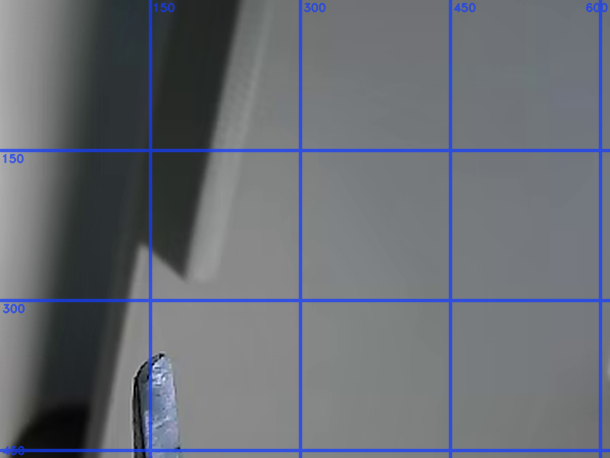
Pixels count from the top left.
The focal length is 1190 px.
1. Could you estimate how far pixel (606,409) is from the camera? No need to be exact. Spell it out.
twelve inches
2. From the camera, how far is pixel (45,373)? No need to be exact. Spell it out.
eleven inches
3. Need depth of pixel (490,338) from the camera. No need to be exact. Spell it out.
eleven inches
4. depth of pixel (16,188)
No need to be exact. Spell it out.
ten inches
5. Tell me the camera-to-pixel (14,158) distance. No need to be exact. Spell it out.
ten inches
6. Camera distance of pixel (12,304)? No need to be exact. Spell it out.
eleven inches
